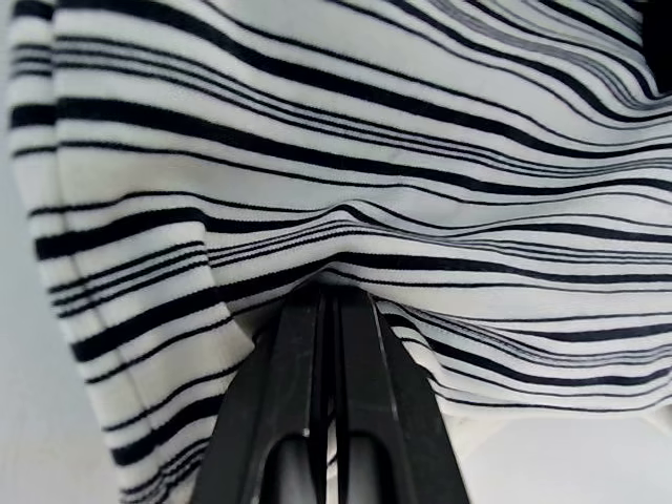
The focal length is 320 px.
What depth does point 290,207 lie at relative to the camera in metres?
0.083

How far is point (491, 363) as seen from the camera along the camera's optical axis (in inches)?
4.06

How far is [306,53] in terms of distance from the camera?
0.072 m

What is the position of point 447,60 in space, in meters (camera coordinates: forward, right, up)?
(0.084, 0.030, 0.055)

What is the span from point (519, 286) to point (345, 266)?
2.30 inches

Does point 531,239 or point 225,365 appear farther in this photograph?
point 531,239

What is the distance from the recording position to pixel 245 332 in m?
0.077

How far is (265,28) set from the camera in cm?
6.7

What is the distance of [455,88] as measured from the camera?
87 mm

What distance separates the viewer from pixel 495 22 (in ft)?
0.283

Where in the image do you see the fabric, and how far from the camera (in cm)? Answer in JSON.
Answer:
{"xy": [347, 135], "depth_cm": 8.2}

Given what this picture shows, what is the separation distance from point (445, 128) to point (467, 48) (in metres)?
0.020

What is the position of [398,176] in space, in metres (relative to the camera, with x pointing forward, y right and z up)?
(0.090, 0.018, 0.026)

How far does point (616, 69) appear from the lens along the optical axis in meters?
0.103

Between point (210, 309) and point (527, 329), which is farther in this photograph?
point (527, 329)

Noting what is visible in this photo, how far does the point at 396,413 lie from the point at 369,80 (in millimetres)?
75

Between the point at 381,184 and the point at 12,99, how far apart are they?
8.6 centimetres
